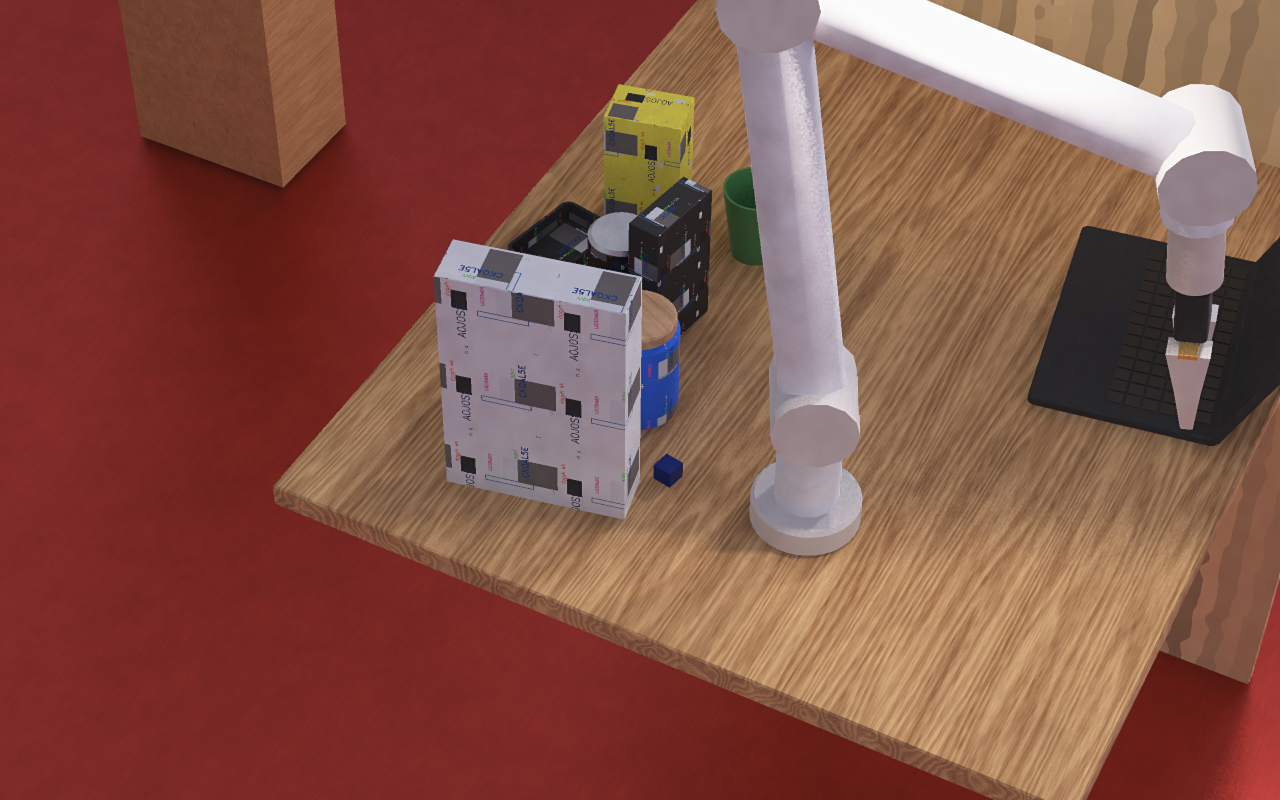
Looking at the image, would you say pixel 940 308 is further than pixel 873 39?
Yes

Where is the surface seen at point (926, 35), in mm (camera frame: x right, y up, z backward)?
(245, 312, -2135)

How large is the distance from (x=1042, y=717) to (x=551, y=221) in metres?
0.86

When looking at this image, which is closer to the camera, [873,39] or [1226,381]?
[873,39]

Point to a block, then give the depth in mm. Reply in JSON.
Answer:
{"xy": [668, 470], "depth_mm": 2613}

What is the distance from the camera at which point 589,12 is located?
4.76m

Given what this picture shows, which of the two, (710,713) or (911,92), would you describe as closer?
(911,92)

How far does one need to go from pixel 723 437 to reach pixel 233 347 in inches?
63.33

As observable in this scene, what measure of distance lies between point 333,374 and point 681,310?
4.581 ft

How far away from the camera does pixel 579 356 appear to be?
2.45m

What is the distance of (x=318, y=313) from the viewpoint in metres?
4.15

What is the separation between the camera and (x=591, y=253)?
2750mm

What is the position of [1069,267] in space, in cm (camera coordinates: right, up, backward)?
(49.2, 15.2, -286.5)

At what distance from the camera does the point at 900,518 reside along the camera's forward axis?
8.521 feet

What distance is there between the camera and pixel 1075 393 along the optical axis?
2715mm

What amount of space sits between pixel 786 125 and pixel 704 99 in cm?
91.4

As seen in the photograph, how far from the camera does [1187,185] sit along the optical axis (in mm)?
2214

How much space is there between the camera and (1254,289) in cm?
281.9
